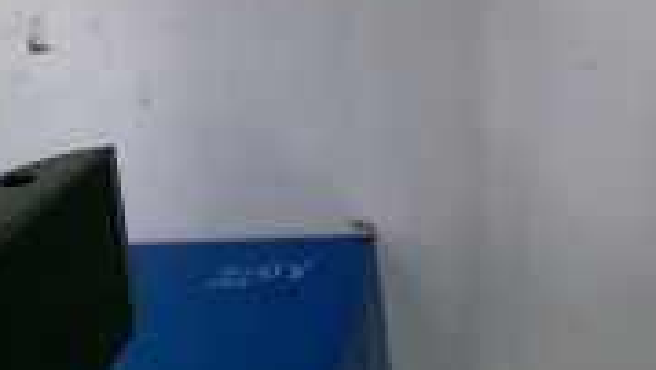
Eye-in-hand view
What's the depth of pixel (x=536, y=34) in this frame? The camera is 267 mm from pixel (x=536, y=34).
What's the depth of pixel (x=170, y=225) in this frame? The camera is 318 mm from pixel (x=170, y=225).
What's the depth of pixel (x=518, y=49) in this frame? The camera is 270 mm from pixel (x=518, y=49).
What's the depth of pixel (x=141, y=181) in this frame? The camera is 314 mm from pixel (x=141, y=181).
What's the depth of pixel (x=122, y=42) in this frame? The camera is 295 mm from pixel (x=122, y=42).
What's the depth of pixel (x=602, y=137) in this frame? The camera is 275 mm from pixel (x=602, y=137).
